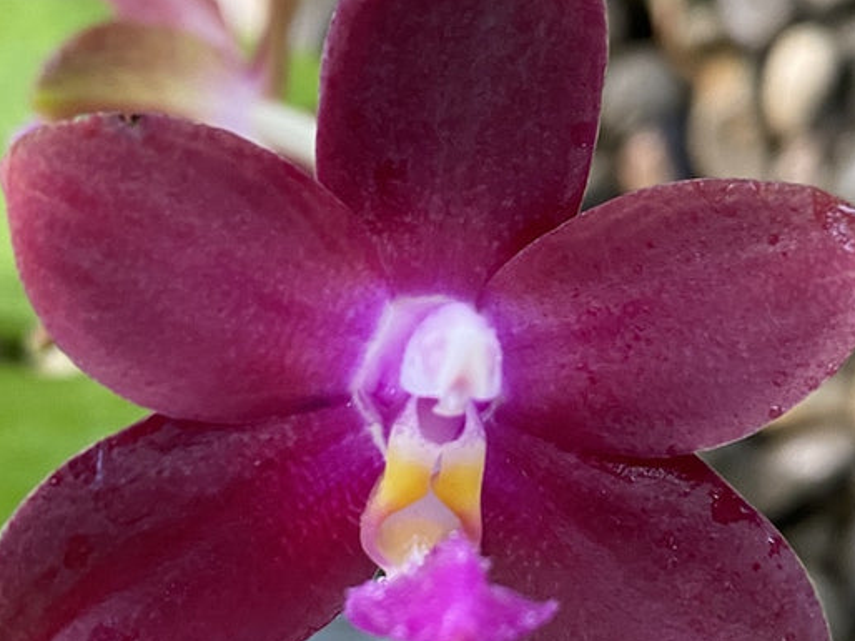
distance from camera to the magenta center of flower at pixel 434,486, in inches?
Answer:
4.8 in
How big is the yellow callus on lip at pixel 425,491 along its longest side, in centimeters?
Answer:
1.1 cm
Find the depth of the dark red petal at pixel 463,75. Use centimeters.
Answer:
11.9 cm
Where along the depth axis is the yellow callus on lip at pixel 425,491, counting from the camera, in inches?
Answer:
4.8 in
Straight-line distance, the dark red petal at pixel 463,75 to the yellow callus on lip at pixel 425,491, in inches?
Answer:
0.9 in
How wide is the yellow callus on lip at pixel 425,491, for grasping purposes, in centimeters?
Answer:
0.6 cm
